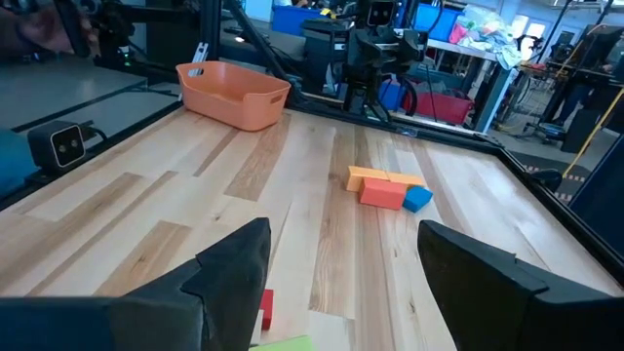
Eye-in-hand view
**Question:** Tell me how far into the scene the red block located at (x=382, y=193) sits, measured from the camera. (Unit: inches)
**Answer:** 17.8 in

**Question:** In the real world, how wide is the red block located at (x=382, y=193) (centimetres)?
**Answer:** 3.7 cm

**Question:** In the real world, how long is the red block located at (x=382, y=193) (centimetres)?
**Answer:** 6.5 cm

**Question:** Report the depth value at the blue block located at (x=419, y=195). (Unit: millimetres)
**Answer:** 484 mm

